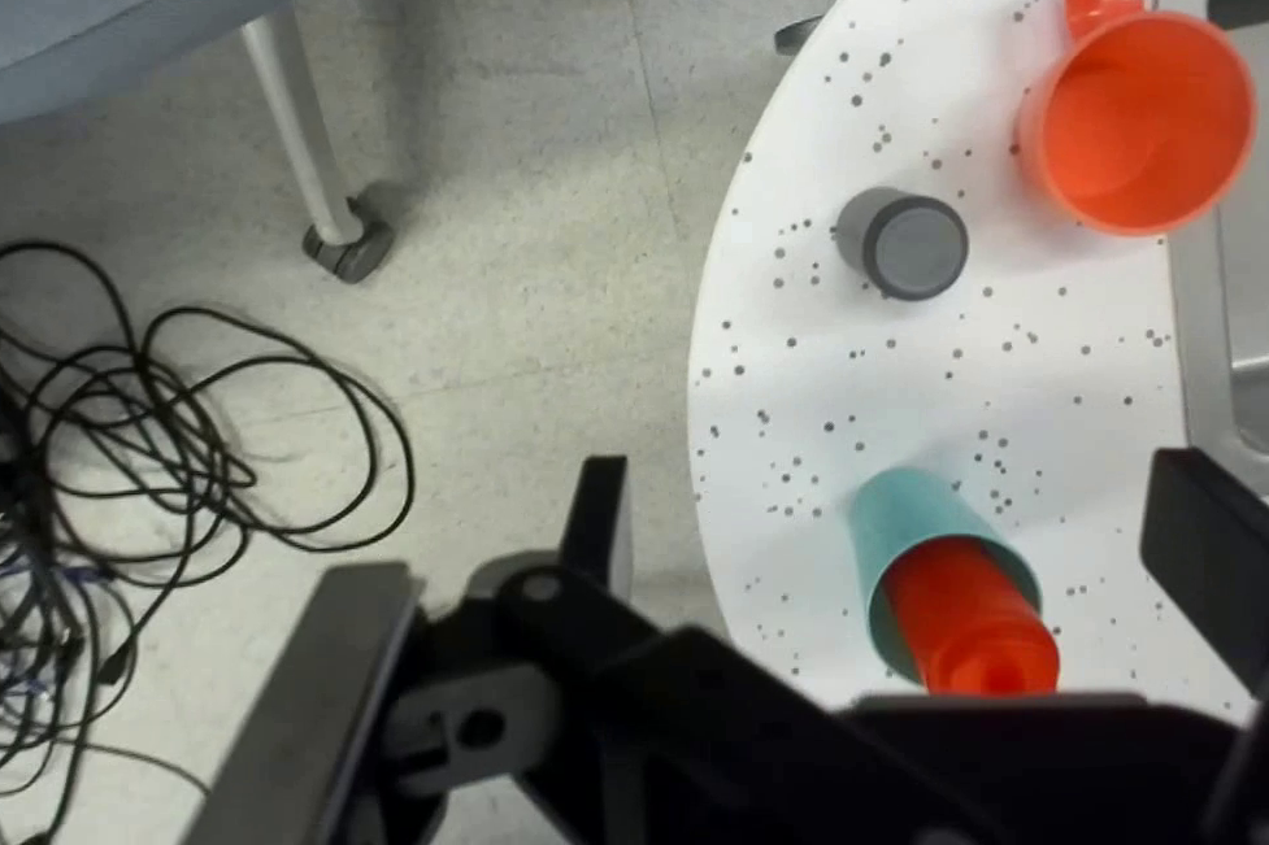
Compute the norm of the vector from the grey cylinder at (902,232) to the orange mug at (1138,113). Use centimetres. That's roughly 9.6cm.
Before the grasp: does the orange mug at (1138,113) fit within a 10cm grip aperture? Yes
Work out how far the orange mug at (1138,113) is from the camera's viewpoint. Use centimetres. 27.9cm, roughly.
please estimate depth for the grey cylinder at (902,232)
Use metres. It's 0.239m away.
